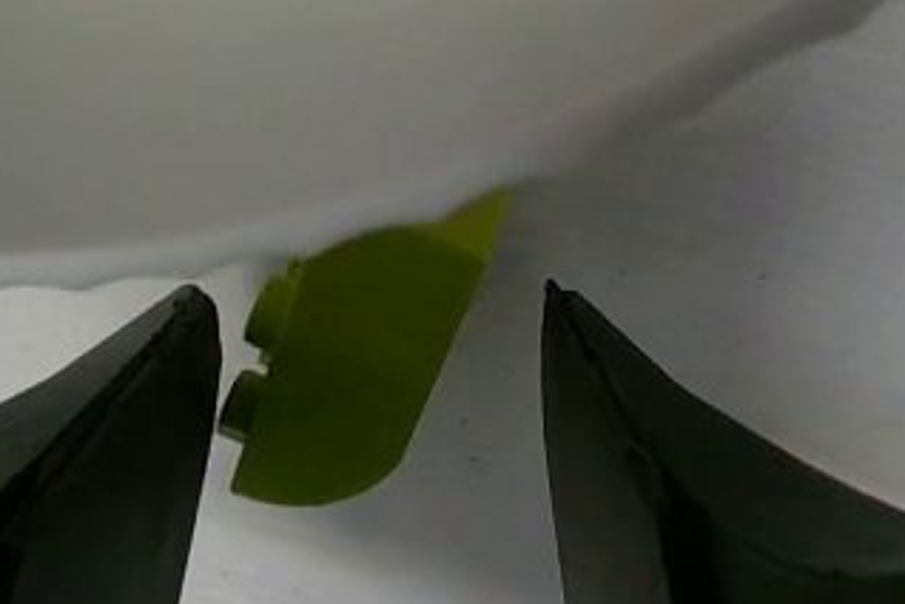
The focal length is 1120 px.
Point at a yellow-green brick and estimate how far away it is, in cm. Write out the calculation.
Pixel: (348, 363)
Opposite edges: (261, 292), (440, 373)
Apparent size = sqrt((440 - 261)^2 + (373 - 292)^2) = 196 px
Physical size: about 2.4 cm
Depth = focal length * physical size / apparent size = 1120 * 2.4 / 196 = 13.7 cm
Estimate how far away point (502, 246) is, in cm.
15.4
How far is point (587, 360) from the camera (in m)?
0.116
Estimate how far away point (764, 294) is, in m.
0.149
